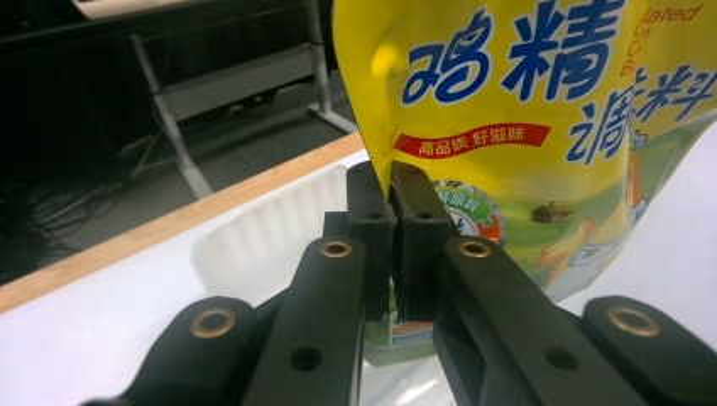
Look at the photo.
| distant one of the surface at (472,60), the surface at (34,129) | The surface at (34,129). |
| the surface at (144,104) or the surface at (410,44) in front | The surface at (410,44). |
| closer to viewer the surface at (286,66) vs the surface at (90,76) | The surface at (90,76). |
| the surface at (7,175) distance to camera | 1.52 metres. |
| d(the surface at (286,66), the surface at (90,76)) | 0.83 metres. |
